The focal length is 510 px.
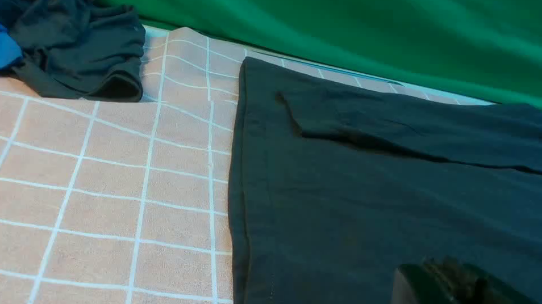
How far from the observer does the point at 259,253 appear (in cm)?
33.1

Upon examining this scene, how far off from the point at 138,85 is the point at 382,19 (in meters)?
0.349

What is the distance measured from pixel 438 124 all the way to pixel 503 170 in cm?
8.4

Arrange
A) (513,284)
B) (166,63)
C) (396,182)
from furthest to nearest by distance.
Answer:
(166,63)
(396,182)
(513,284)

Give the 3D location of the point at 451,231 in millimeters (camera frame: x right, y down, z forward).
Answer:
(145, 65, 422)

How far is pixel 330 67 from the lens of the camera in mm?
662

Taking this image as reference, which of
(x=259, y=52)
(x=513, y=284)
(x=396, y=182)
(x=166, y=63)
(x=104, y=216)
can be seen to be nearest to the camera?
(x=104, y=216)

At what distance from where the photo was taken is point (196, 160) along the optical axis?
0.403m

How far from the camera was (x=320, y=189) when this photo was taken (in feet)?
1.364

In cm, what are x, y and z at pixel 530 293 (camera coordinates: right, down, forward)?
(18.7, 10.3, 38.0)

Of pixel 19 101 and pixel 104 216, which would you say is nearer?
pixel 104 216

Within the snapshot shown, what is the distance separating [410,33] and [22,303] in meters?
0.563

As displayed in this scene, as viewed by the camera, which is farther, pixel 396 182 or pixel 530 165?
pixel 530 165

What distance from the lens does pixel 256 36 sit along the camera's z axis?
25.08 inches

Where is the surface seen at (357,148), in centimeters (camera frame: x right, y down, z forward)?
(8.0, -0.3, 48.8)

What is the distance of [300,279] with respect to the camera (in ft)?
1.059

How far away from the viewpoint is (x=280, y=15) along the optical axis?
63.8 centimetres

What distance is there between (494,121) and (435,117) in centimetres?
8.2

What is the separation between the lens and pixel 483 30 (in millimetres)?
684

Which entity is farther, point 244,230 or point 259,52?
point 259,52

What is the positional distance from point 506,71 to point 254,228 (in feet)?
1.686

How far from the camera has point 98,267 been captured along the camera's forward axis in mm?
285

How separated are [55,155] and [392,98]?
396 mm
